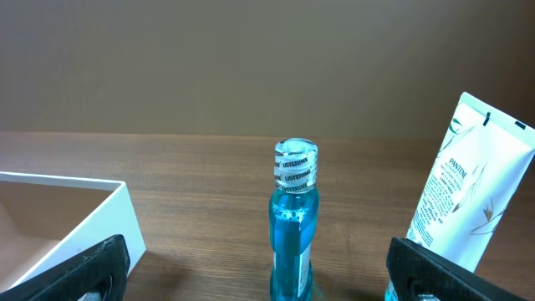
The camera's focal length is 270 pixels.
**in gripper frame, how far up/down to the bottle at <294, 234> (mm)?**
down: 65 mm

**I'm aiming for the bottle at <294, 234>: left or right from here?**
right

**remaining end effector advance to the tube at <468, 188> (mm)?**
66 mm

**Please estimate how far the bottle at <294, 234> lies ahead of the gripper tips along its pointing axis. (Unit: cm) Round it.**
8 cm

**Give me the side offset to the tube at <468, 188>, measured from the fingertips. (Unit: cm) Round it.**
right: 12 cm

